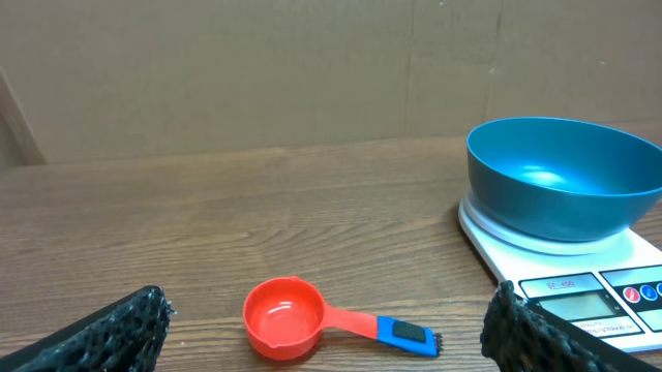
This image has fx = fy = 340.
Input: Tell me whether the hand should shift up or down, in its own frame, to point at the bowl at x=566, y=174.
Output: Down
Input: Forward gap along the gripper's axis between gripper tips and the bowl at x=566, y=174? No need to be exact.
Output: 11 in
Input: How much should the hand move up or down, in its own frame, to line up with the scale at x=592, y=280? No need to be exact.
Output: Down by 5 in
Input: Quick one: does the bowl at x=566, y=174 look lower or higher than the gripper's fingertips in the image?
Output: Higher
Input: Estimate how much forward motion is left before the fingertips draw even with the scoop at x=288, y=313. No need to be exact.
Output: 5 in
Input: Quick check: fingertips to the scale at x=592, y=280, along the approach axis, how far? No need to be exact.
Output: 6 in
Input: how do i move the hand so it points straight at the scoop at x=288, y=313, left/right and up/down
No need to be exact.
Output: Left by 1 in, down by 6 in
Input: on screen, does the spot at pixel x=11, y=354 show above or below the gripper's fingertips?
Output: Below
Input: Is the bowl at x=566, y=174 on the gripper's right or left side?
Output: Right
